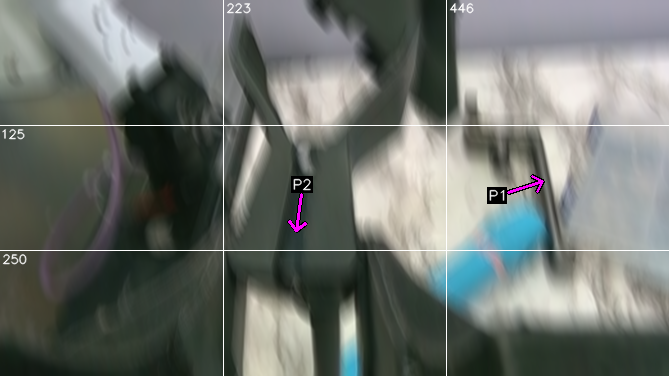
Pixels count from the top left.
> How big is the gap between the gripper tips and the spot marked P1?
About 430 millimeters.
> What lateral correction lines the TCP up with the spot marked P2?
Left: 2 millimeters.
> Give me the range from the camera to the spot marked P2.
About 130 millimeters.
